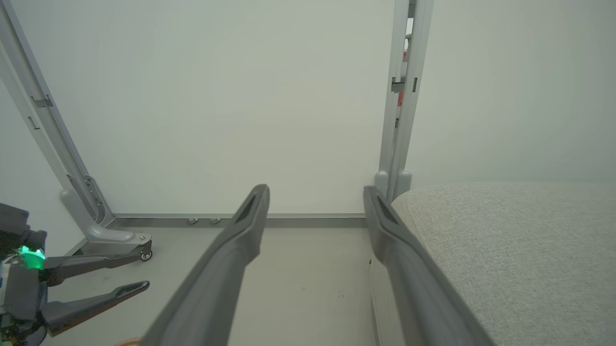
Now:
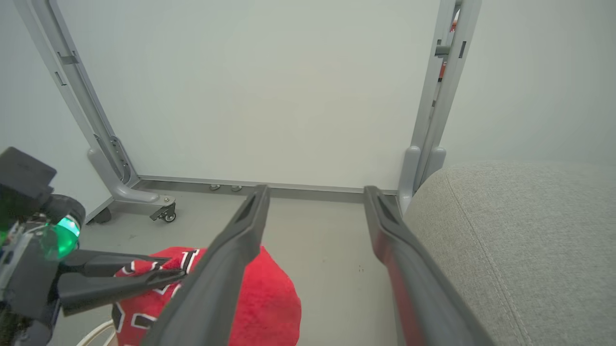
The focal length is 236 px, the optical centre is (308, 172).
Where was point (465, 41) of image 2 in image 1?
[416, 77]
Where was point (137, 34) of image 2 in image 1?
[112, 78]
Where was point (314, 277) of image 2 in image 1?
[295, 307]
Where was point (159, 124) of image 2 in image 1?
[134, 162]
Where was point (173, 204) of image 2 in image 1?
[149, 242]
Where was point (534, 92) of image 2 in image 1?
[482, 118]
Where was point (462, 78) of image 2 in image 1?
[418, 108]
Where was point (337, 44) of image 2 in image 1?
[303, 83]
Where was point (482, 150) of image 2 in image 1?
[444, 171]
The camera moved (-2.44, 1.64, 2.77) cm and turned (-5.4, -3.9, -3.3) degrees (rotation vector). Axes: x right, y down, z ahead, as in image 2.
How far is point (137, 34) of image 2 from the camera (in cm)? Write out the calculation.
Same point in image 1: (112, 78)
Lens distortion: too large to triangulate
Depth ≈ 56.5 cm
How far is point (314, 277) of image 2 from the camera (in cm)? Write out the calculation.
Same point in image 1: (295, 307)
Lens distortion: small
Without the rotation = (295, 307) rotated by (5.4, 3.9, 3.3) degrees = (305, 278)
Disparity in x = 305 − 314 = -9 px, too small to triangulate
Depth ≈ 56.4 cm
